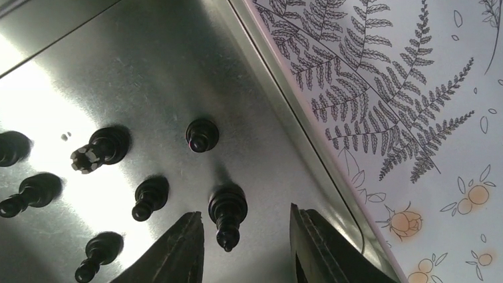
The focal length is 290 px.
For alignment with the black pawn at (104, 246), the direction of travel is left.
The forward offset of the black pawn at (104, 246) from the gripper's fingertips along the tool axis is 2.7 cm.
